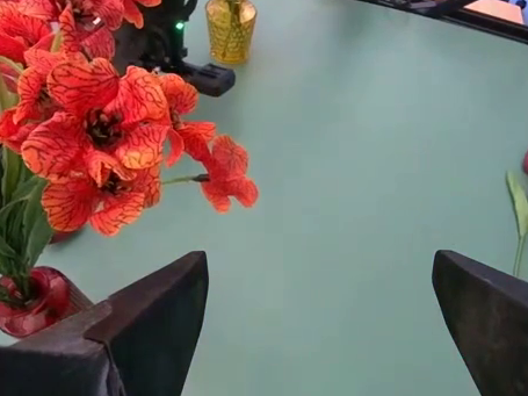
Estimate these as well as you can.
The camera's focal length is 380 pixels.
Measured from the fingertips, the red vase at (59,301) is 234 mm away.
